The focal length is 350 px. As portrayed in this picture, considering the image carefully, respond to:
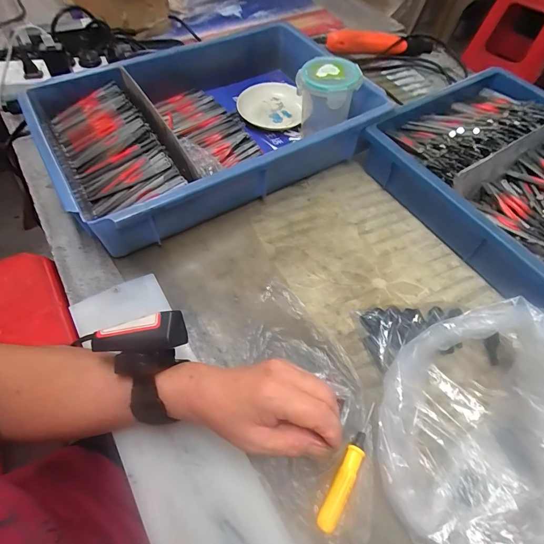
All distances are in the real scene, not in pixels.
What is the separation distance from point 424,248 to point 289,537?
354 millimetres

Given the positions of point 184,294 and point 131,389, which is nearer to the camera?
point 131,389

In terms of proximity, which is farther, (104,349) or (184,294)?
(184,294)

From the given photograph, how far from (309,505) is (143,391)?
0.169m

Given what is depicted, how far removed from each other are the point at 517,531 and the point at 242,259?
349 millimetres

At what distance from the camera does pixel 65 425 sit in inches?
10.67

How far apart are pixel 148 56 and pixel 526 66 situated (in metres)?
1.768

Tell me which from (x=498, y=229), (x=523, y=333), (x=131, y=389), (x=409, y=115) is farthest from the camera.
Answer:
(x=409, y=115)

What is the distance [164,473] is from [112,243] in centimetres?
24.0

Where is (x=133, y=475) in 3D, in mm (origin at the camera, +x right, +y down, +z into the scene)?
(-117, 173, 292)

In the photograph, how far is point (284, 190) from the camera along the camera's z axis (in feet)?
1.603

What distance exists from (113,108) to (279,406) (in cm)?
44.6

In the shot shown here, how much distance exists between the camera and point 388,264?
0.433 meters

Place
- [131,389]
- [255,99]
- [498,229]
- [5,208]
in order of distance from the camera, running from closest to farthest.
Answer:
[131,389]
[498,229]
[255,99]
[5,208]

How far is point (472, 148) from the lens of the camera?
440mm

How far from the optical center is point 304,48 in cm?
63.9

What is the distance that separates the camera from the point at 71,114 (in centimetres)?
49.0

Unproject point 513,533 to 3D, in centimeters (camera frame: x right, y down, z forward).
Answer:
(18.1, 19.7, 26.0)

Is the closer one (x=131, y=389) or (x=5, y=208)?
(x=131, y=389)

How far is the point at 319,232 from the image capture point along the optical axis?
452 millimetres

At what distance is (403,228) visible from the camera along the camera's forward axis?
46.4cm

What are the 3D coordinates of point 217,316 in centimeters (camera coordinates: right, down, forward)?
(-6.1, 4.9, 38.2)

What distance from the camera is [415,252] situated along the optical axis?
447mm
